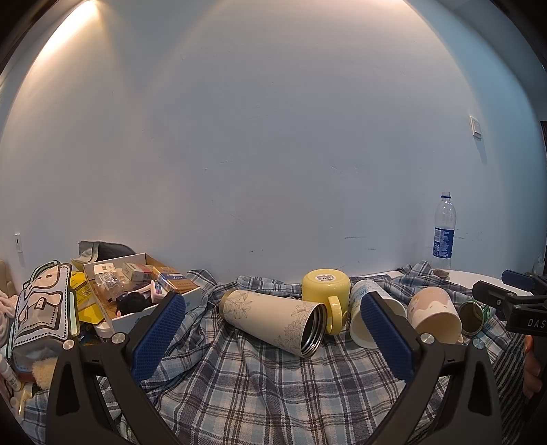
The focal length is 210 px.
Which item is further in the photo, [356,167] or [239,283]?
[356,167]

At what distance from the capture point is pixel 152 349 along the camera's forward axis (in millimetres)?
68

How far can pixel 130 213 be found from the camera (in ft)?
1.53

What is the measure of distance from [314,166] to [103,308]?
1.730 ft

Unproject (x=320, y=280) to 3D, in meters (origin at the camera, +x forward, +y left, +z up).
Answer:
(0.331, -0.076, -0.094)

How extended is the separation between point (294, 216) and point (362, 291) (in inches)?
9.87

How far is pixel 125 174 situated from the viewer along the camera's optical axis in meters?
0.45

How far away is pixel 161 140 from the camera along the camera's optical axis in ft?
1.49

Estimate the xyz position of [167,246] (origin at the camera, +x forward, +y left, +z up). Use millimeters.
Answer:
(487, 269, -59)

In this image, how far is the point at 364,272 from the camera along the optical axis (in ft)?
1.80

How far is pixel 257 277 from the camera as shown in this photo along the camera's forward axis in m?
0.48

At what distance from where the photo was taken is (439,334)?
193 mm

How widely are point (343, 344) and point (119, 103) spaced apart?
793 millimetres

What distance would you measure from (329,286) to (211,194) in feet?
1.10

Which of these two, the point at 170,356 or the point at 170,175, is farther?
the point at 170,175

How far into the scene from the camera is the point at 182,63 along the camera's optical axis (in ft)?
1.40

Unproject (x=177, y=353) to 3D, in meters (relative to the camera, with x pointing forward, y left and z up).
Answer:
(0.226, 0.132, -0.177)

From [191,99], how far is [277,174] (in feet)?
1.00

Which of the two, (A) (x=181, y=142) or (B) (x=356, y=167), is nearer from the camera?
(A) (x=181, y=142)

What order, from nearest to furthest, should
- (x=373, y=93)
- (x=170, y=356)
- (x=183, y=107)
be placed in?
1. (x=170, y=356)
2. (x=183, y=107)
3. (x=373, y=93)

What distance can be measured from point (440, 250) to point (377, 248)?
18.9 cm

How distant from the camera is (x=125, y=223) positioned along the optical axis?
467 millimetres

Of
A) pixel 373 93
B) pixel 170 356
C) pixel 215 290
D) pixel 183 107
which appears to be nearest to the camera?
pixel 170 356
